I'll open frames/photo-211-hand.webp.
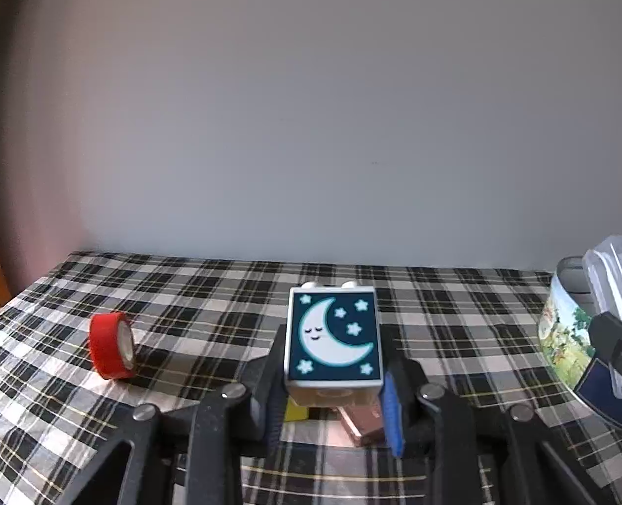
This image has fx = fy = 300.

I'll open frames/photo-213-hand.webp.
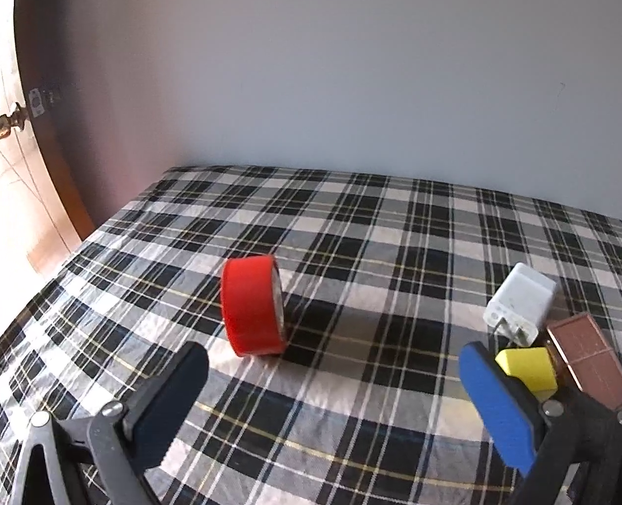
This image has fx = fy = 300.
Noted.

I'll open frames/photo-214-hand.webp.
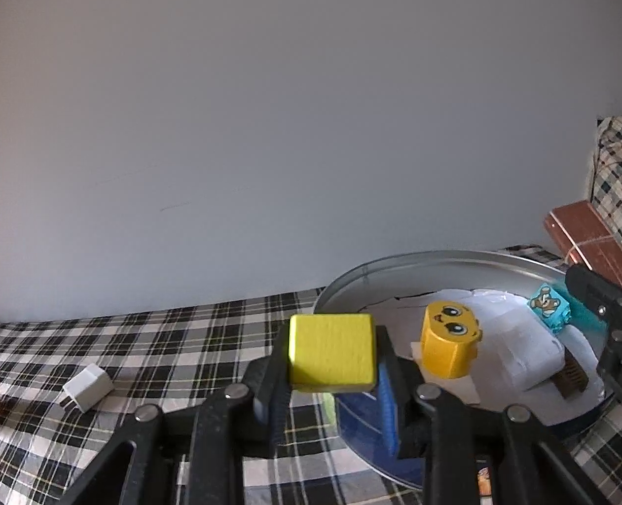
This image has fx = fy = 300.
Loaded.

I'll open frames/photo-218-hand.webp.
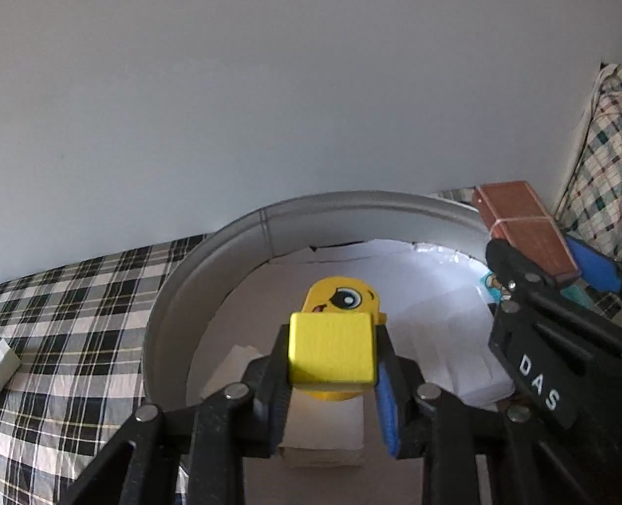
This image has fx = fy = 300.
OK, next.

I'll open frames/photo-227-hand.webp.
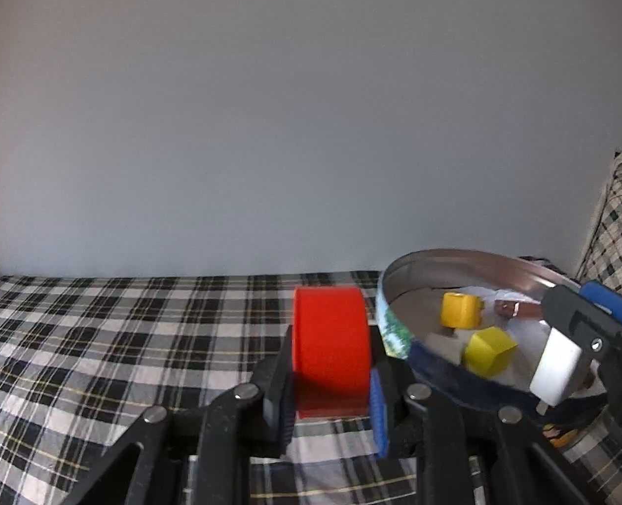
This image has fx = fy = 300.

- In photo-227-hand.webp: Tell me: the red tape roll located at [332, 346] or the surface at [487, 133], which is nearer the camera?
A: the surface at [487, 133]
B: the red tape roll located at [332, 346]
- B
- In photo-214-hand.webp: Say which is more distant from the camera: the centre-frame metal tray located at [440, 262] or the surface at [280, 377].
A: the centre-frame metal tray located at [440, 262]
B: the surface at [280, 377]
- A
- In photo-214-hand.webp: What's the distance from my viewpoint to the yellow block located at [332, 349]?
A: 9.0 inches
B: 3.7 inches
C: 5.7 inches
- B
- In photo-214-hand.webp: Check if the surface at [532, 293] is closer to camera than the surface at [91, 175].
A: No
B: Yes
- B
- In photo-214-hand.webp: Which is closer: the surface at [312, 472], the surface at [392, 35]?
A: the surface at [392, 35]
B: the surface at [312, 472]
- B
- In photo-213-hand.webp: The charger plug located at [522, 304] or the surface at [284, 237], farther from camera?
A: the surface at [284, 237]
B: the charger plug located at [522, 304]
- A
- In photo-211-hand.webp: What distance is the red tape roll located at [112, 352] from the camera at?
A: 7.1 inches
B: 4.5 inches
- A
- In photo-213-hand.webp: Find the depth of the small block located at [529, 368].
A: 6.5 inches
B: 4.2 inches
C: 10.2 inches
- B
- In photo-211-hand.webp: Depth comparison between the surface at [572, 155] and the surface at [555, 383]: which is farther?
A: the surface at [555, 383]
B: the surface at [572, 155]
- B
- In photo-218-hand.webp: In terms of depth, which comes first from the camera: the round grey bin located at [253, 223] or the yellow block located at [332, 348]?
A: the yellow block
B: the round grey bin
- A
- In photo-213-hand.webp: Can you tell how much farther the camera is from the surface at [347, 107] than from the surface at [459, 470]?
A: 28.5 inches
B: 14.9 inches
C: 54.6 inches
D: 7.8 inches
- D
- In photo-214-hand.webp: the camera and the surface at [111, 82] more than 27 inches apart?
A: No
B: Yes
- A
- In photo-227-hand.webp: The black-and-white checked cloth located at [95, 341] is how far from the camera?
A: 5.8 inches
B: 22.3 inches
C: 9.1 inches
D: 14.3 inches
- C
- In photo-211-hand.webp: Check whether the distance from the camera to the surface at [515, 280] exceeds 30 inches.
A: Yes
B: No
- B
